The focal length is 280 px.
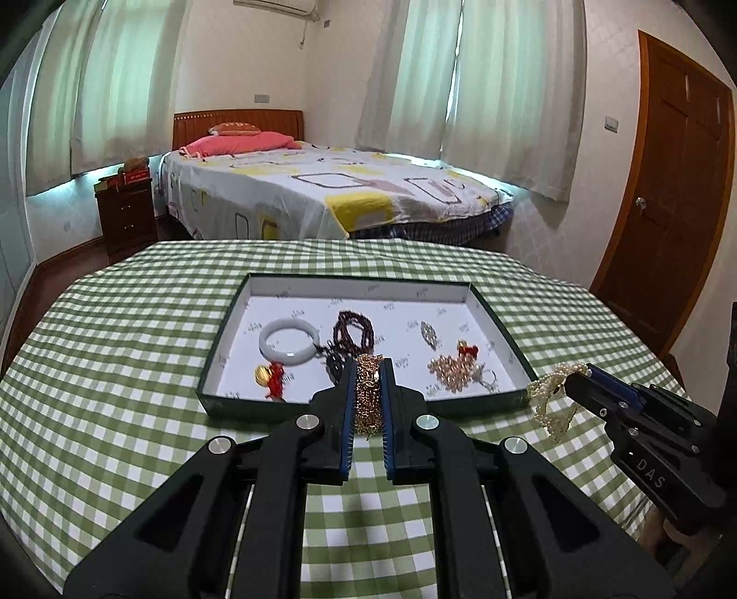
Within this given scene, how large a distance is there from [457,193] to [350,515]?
4.288 feet

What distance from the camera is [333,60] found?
78.67 inches

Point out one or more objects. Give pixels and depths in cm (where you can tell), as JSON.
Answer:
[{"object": "bed", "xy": [323, 194], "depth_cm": 65.0}, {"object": "green checked cloth", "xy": [115, 369]}, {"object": "pearl necklace", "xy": [551, 394]}, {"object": "brown door", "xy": [668, 221]}, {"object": "white bangle", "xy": [289, 340]}, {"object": "gold chain", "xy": [367, 396]}]

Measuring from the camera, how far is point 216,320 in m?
0.325

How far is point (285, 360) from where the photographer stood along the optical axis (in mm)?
279

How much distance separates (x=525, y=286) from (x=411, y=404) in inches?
21.20

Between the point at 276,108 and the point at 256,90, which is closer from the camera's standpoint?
the point at 256,90

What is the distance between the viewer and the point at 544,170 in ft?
4.295

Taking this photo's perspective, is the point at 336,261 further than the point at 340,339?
Yes

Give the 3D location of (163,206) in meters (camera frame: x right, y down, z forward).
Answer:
(-1.667, -0.736, 1.770)

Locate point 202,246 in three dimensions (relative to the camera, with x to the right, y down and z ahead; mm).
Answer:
(-372, -113, 550)

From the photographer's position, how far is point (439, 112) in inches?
62.61

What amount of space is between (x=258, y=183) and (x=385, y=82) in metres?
1.670

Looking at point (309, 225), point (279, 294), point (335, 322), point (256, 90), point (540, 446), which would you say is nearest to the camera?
point (540, 446)

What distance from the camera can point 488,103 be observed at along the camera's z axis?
135.1 cm

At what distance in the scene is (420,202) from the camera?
858mm

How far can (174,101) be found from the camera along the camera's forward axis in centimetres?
141.9

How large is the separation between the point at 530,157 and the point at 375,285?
1.567 metres
